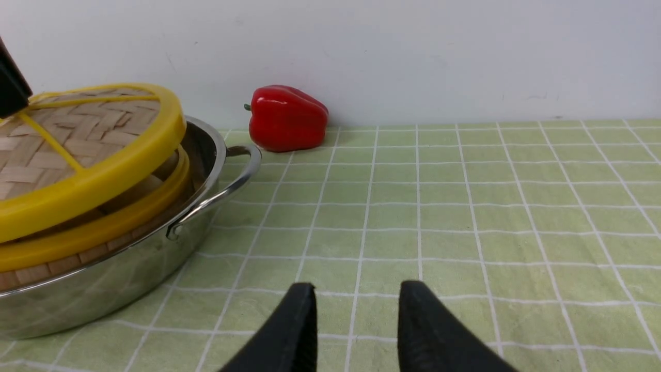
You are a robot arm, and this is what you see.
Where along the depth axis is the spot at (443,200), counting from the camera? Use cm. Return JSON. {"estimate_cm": 43}
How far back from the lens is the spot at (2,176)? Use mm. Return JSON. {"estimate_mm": 270}
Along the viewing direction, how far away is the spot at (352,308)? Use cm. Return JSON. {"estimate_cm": 33}
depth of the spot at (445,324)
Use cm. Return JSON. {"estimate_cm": 9}
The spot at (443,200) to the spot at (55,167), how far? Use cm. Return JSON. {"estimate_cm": 30}
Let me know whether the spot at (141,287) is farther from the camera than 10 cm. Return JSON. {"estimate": true}
